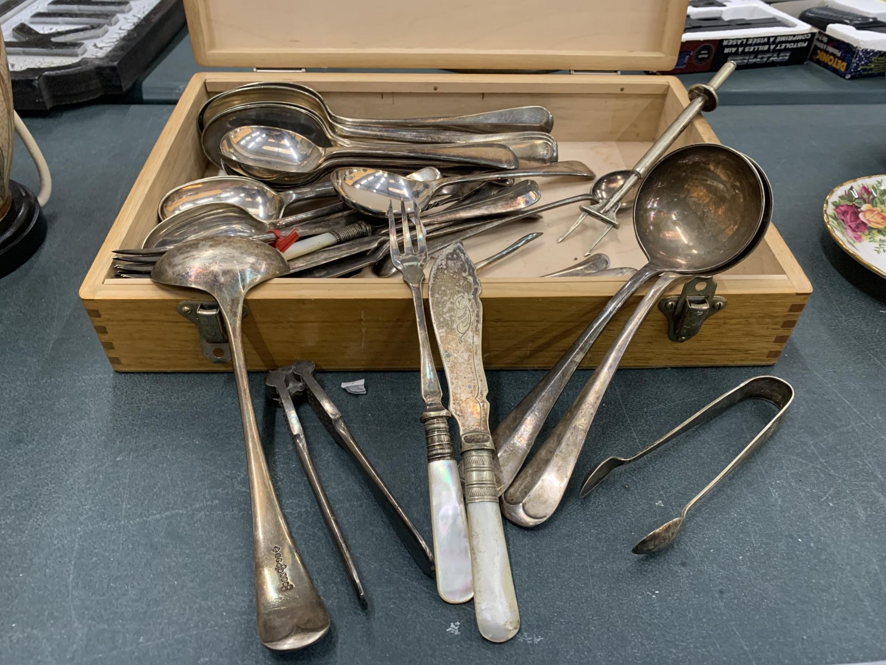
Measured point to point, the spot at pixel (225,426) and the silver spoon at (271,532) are 9.0 centimeters apart.
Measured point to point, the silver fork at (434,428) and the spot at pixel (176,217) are 21.2 centimeters apart.
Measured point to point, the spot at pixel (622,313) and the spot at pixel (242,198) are 23.7 centimeters apart.
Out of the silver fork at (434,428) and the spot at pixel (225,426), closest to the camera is the silver fork at (434,428).
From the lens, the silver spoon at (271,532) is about 34.5 centimeters away.
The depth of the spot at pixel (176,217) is 46.9 centimeters.
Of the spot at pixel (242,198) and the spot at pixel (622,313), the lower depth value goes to the spot at pixel (622,313).
